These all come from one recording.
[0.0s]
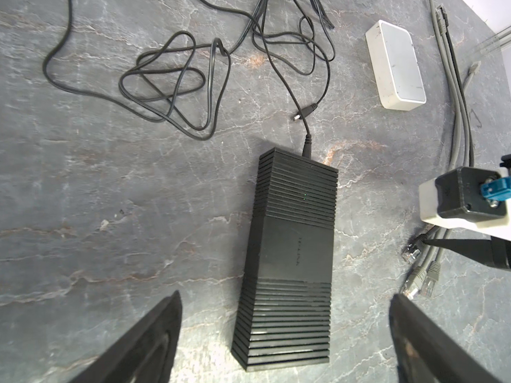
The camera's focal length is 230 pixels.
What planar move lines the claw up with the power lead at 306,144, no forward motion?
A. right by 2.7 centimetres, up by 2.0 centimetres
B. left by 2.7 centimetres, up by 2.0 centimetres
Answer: A.
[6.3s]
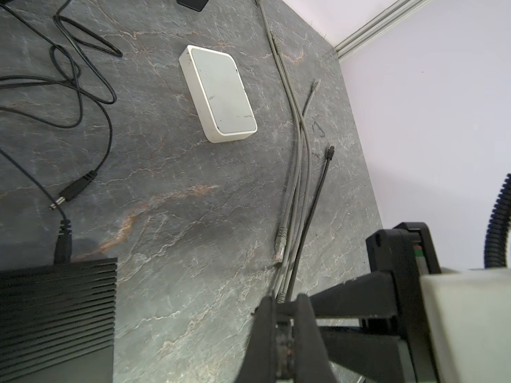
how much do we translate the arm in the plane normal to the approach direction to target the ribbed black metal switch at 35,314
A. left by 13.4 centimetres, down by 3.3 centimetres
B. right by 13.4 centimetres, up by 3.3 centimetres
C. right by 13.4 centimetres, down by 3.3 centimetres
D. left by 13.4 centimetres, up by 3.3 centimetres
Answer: A.
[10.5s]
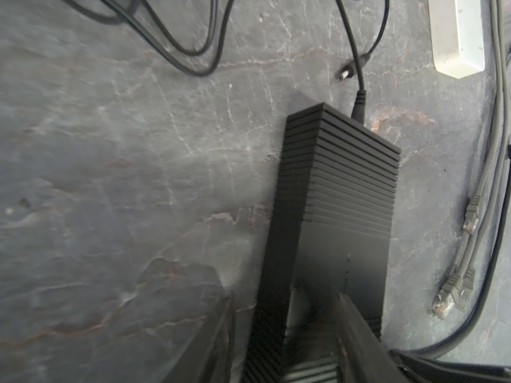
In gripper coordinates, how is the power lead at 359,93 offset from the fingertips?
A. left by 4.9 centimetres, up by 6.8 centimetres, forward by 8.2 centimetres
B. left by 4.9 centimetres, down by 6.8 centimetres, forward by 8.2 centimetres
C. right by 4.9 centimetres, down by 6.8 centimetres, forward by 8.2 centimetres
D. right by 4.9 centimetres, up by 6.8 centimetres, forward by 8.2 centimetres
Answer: D.
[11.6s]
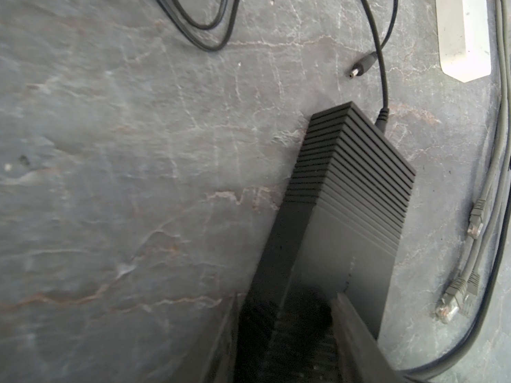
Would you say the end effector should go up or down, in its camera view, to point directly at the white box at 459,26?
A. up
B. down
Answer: A.
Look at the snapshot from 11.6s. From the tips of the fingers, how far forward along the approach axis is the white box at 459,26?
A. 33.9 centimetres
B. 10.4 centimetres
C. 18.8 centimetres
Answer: C.
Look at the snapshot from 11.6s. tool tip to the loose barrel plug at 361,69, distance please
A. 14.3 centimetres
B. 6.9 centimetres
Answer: A.
